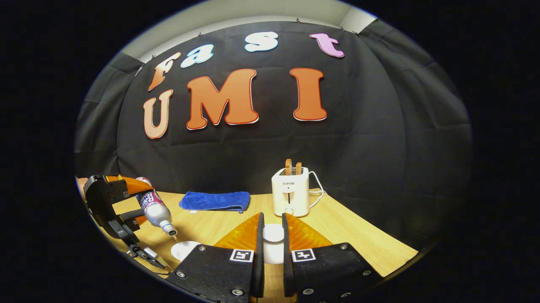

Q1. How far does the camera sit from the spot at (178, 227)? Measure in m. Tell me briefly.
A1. The camera depth at the spot at (178, 227) is 0.322 m.

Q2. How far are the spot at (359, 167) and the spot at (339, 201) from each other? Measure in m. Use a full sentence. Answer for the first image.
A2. Taking depth into account, the spot at (359, 167) and the spot at (339, 201) are 0.239 m apart.

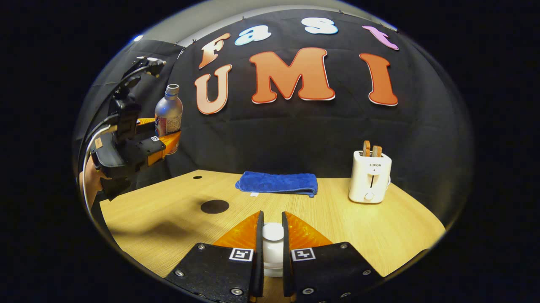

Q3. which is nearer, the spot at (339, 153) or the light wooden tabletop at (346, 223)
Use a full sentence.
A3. Depth-wise, of the spot at (339, 153) and the light wooden tabletop at (346, 223), the nearer is the light wooden tabletop at (346, 223).

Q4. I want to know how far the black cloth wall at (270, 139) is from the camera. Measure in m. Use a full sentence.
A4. The black cloth wall at (270, 139) sits 0.603 m from the camera.

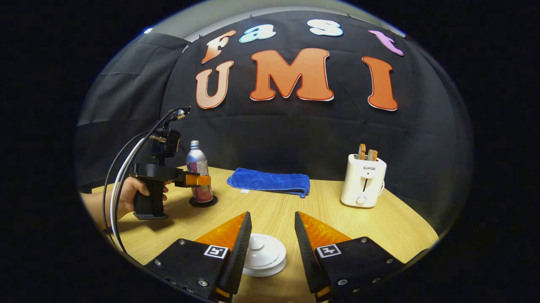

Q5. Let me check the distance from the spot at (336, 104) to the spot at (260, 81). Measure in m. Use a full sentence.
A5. The 3D distance between the spot at (336, 104) and the spot at (260, 81) comes to 0.353 m.

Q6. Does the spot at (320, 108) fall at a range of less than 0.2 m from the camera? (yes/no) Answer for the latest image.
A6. No.

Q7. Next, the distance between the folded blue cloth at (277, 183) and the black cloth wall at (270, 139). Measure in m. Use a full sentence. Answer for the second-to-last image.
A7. The direct distance between the folded blue cloth at (277, 183) and the black cloth wall at (270, 139) works out to 0.223 m.

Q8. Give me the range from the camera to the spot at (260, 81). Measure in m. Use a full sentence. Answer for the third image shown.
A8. Seen from the camera, the spot at (260, 81) lies at a depth of 0.527 m.

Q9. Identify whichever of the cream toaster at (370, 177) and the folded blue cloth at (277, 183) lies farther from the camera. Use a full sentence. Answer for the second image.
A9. Between the cream toaster at (370, 177) and the folded blue cloth at (277, 183), the greater distance from the camera belongs to the folded blue cloth.

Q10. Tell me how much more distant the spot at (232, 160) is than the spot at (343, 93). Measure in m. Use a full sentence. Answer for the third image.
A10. Seen from the camera, the spot at (232, 160) lies further off than the spot at (343, 93) by about 0.248 m.

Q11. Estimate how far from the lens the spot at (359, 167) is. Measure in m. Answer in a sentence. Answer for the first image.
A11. The distance from the camera to the spot at (359, 167) comes out to 0.522 m.

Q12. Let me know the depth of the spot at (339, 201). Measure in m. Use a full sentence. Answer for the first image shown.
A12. Along the camera's viewing axis, the spot at (339, 201) is 0.610 m out.

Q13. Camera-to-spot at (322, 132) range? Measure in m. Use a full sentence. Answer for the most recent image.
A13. Along the camera's viewing axis, the spot at (322, 132) is 0.512 m out.

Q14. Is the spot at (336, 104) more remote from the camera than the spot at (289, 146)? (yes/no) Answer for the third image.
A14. No.

